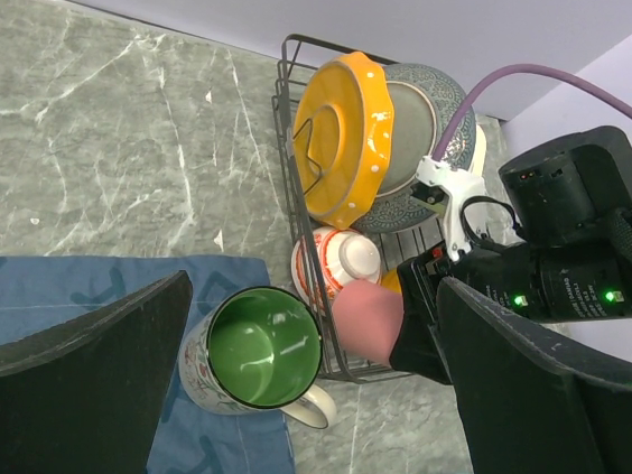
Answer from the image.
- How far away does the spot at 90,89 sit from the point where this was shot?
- Roughly 49.5 cm
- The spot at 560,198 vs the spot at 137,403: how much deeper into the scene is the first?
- Roughly 14.2 cm
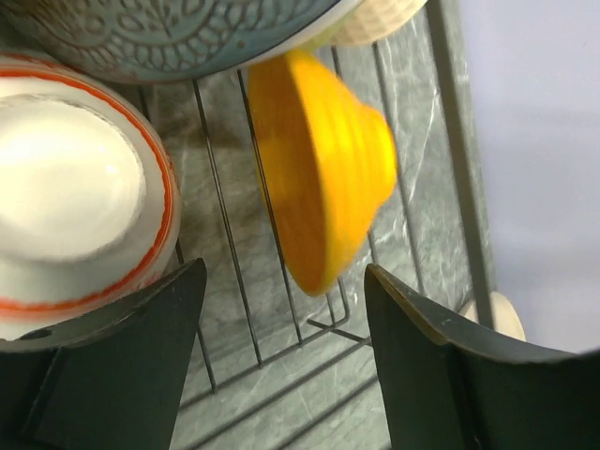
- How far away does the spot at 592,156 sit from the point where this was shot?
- Roughly 40.7 cm
